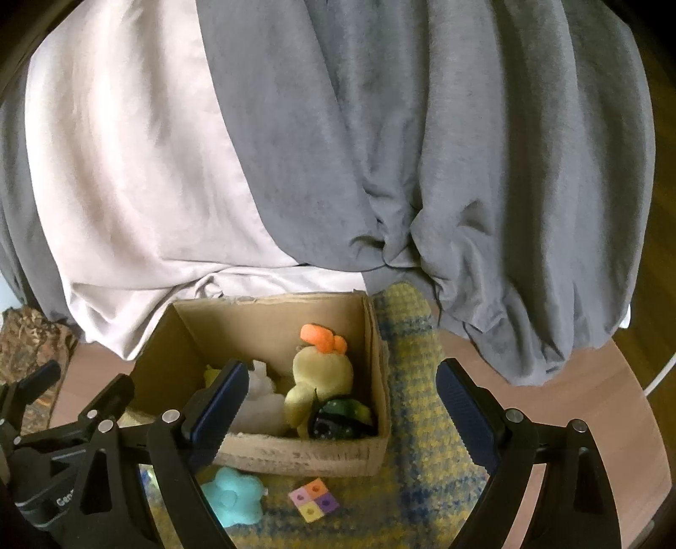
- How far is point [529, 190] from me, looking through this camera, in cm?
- 27.4 cm
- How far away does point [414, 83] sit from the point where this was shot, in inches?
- 10.8 in
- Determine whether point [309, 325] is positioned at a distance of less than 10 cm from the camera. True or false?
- false
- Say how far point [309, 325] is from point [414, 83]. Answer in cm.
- 35.8 cm
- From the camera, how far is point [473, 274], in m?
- 0.357 m
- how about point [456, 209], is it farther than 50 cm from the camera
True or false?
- false
